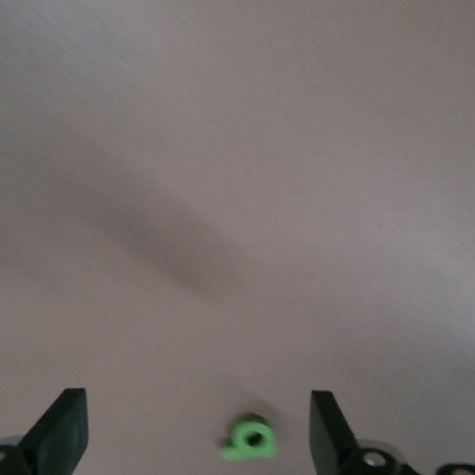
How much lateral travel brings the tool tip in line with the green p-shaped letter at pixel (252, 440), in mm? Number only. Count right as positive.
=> 27
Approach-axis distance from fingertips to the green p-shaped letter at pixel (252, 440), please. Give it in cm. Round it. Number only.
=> 10
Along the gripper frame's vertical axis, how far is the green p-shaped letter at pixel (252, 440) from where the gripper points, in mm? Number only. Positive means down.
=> 61
